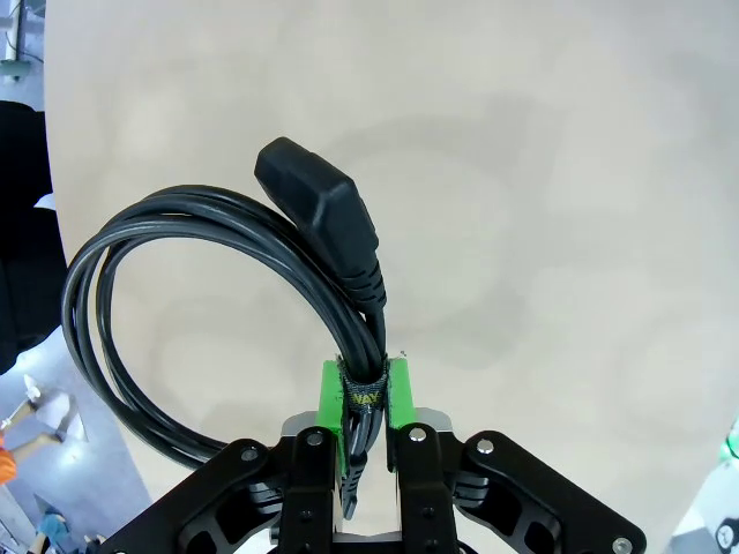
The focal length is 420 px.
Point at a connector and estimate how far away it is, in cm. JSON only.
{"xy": [319, 199], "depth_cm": 9.8}
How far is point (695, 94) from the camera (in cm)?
19.5
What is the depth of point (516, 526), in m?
0.086
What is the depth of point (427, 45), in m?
0.209
